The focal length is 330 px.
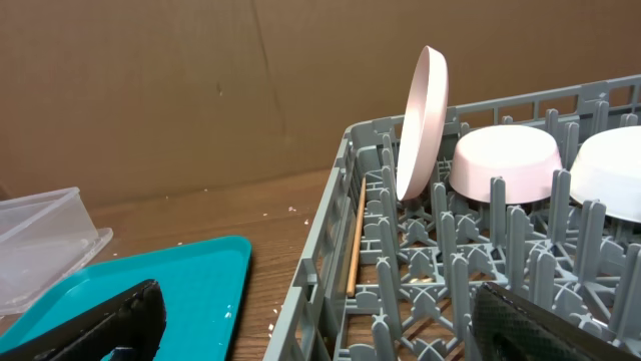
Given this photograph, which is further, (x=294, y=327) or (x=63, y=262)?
(x=63, y=262)

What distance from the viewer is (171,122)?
64.4 cm

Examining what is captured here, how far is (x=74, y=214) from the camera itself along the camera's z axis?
1.793 ft

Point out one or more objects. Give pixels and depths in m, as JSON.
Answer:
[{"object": "wooden stick", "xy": [356, 246], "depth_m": 0.367}]

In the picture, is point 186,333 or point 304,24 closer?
point 186,333

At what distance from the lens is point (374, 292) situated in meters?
0.311

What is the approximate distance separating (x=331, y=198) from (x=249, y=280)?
0.161m

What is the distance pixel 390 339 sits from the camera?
0.636ft

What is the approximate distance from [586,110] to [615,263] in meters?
0.257

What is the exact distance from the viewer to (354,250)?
0.362 meters

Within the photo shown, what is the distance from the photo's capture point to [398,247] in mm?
358

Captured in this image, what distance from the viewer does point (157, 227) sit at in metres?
0.599

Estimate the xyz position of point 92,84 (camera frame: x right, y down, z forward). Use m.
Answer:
(-0.438, -0.183, 0.627)

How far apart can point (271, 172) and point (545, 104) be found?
476 millimetres

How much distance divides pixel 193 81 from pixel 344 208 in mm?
405

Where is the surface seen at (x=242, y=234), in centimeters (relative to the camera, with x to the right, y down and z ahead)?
(-11.6, 8.5, 50.3)

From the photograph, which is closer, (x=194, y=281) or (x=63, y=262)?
(x=194, y=281)

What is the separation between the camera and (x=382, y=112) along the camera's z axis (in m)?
0.591
